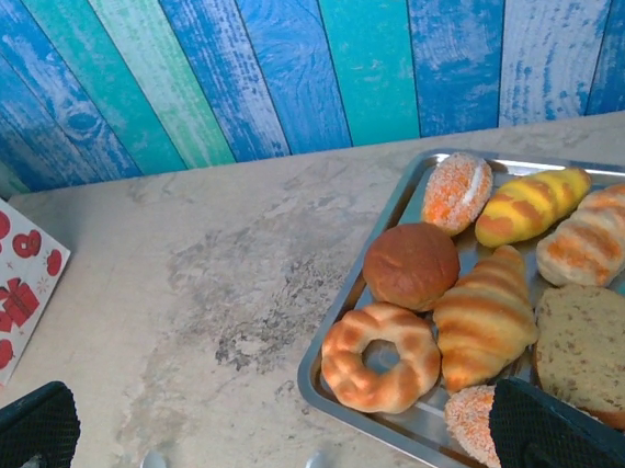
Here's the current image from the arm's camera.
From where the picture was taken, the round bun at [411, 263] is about 399 millimetres away.
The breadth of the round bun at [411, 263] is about 88 millimetres.
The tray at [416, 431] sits 357 millimetres from the camera.
